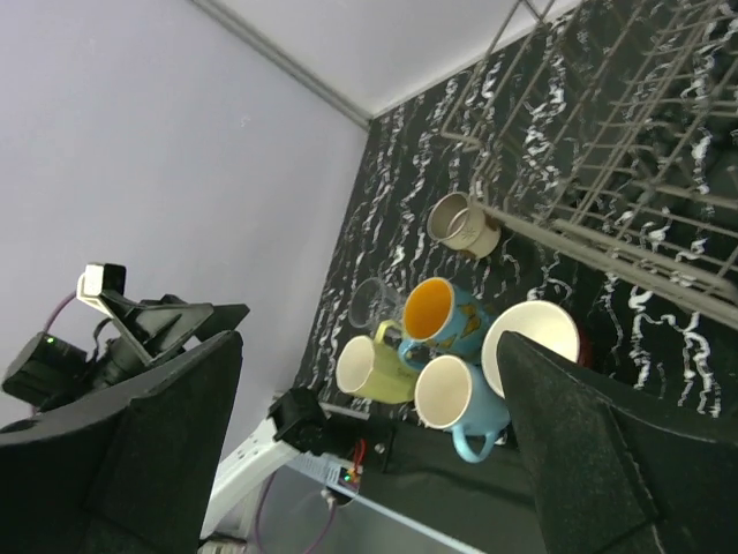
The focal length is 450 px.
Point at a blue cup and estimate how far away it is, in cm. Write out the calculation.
Pixel: (457, 403)
Opposite edges: (424, 370), (496, 437)
Size in the image = √((496 - 424)² + (437 - 370)²) = 98 px
Actual size ≈ 11.5 cm
Depth = focal length · actual size / size in the image = 450 · 11.5 / 98 = 52.8 cm
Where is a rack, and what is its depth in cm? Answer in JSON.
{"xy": [601, 132], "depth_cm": 59.5}
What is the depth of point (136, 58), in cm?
86.9
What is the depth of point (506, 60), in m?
0.823
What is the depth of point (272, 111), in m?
1.042
